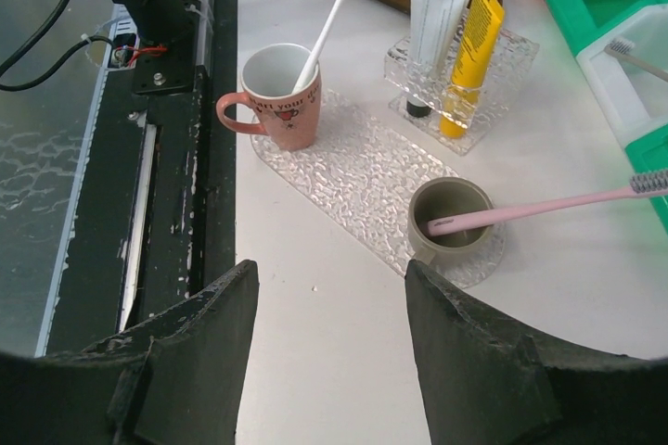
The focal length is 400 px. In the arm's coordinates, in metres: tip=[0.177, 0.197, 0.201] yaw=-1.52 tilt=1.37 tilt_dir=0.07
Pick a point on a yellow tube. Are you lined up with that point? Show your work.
Yellow tube: at (479, 19)
Going straight down, the gripper lands at: (352, 353)
Gap right in the picture ~ 0.104 m
Gap up in the picture ~ 0.222 m
Picture right, in the arm's axes = (cos(yaw), sin(yaw)) = (cos(-1.52), sin(-1.52)) = (0.051, -0.999)
Picture up, in the arm's axes = (-sin(yaw), cos(yaw)) = (0.999, 0.051)
Move = gap right * picture right + gap up * picture up = 0.104 * (0.051, -0.999) + 0.222 * (0.999, 0.051) = (0.227, -0.093) m
Target = tip + move = (0.177, 0.197) + (0.227, -0.093) = (0.404, 0.104) m
Length of the move = sqrt(0.227**2 + (-0.093)**2) = 0.245 m
Lined up (within 0.02 m)? 0.245 >= 0.02, so no
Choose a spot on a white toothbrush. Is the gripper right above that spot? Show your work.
White toothbrush: at (307, 71)
Going straight down, the gripper lands at: (352, 353)
Gap right in the picture ~ -0.033 m
Gap up in the picture ~ 0.224 m
Picture right, in the arm's axes = (cos(yaw), sin(yaw)) = (cos(-1.52), sin(-1.52)) = (0.051, -0.999)
Picture up, in the arm's axes = (-sin(yaw), cos(yaw)) = (0.999, 0.051)
Move = gap right * picture right + gap up * picture up = -0.033 * (0.051, -0.999) + 0.224 * (0.999, 0.051) = (0.222, 0.044) m
Target = tip + move = (0.177, 0.197) + (0.222, 0.044) = (0.399, 0.241) m
Length of the move = sqrt(0.222**2 + 0.044**2) = 0.226 m
Lined up (within 0.02 m)? 0.226 >= 0.02, so no
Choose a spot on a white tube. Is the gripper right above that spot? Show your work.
White tube: at (430, 42)
Going straight down, the gripper lands at: (352, 353)
Gap right in the picture ~ 0.074 m
Gap up in the picture ~ 0.241 m
Picture right, in the arm's axes = (cos(yaw), sin(yaw)) = (cos(-1.52), sin(-1.52)) = (0.051, -0.999)
Picture up, in the arm's axes = (-sin(yaw), cos(yaw)) = (0.999, 0.051)
Move = gap right * picture right + gap up * picture up = 0.074 * (0.051, -0.999) + 0.241 * (0.999, 0.051) = (0.245, -0.062) m
Target = tip + move = (0.177, 0.197) + (0.245, -0.062) = (0.422, 0.135) m
Length of the move = sqrt(0.245**2 + (-0.062)**2) = 0.253 m
Lined up (within 0.02 m)? 0.253 >= 0.02, so no
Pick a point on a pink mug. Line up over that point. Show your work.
Pink mug: at (285, 110)
Going straight down, the gripper lands at: (352, 353)
Gap right in the picture ~ -0.051 m
Gap up in the picture ~ 0.189 m
Picture right, in the arm's axes = (cos(yaw), sin(yaw)) = (cos(-1.52), sin(-1.52)) = (0.051, -0.999)
Picture up, in the arm's axes = (-sin(yaw), cos(yaw)) = (0.999, 0.051)
Move = gap right * picture right + gap up * picture up = -0.051 * (0.051, -0.999) + 0.189 * (0.999, 0.051) = (0.186, 0.061) m
Target = tip + move = (0.177, 0.197) + (0.186, 0.061) = (0.363, 0.258) m
Length of the move = sqrt(0.186**2 + 0.061**2) = 0.196 m
Already lined up (within 0.02 m)? 0.196 >= 0.02, so no
